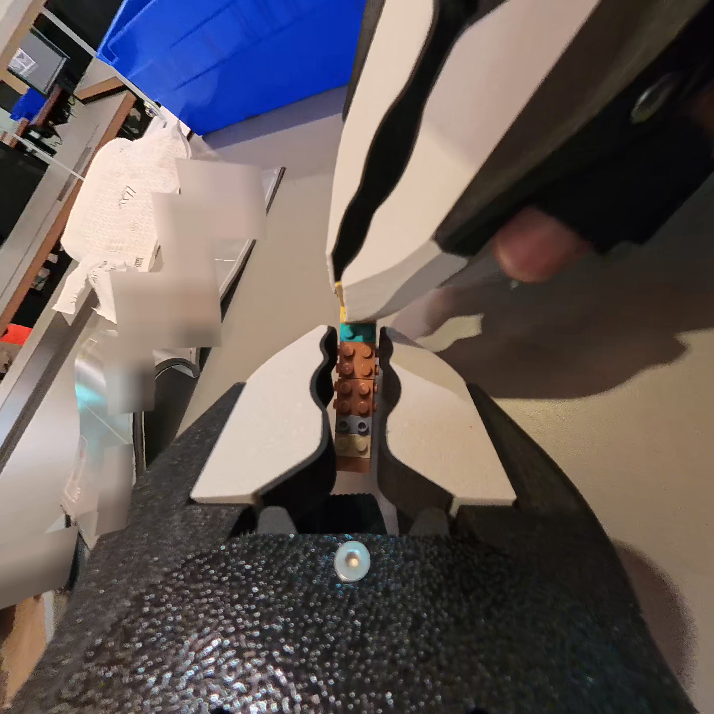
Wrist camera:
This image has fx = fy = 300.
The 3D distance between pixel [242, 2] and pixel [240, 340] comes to 23.8 cm.
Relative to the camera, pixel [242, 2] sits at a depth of 21.1 cm.
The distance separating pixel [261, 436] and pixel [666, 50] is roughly 9.3 cm.
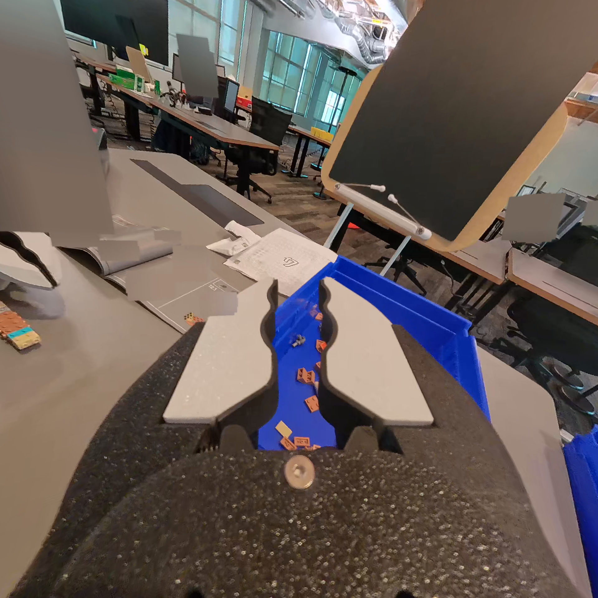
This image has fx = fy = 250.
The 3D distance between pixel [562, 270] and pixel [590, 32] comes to 196.4 cm.
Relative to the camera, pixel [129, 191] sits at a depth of 57.6 cm.
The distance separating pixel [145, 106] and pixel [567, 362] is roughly 446.3 cm.
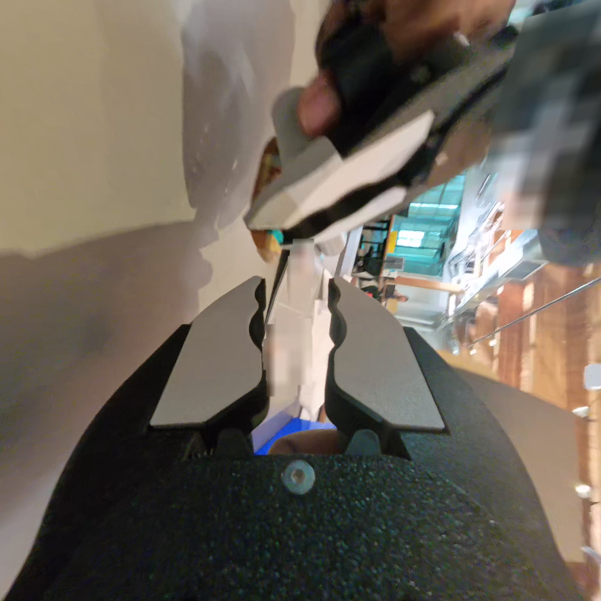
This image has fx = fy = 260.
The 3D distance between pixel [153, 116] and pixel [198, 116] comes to 3.0 cm.
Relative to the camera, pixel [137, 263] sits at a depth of 11.9 cm.
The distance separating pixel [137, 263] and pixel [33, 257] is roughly 3.7 cm.
